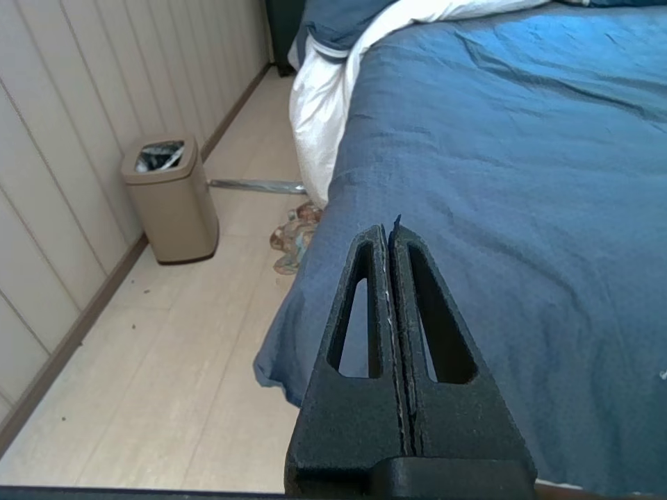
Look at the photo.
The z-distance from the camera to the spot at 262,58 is 190 centimeters.
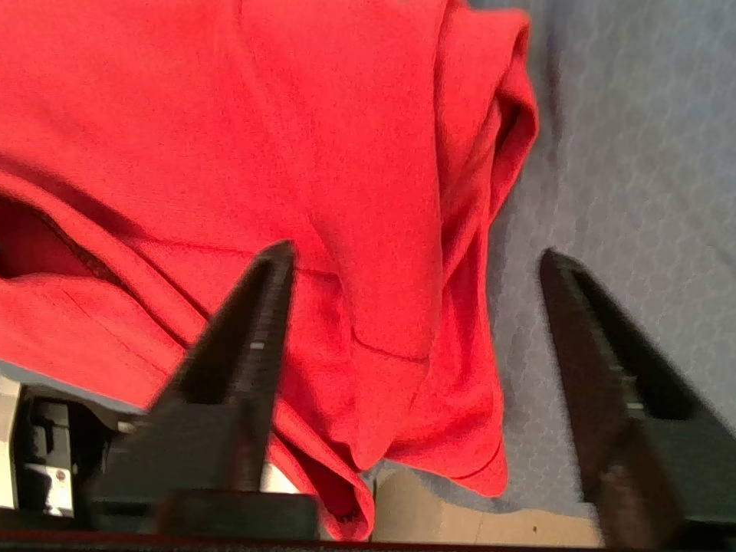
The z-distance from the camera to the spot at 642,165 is 15 centimeters.
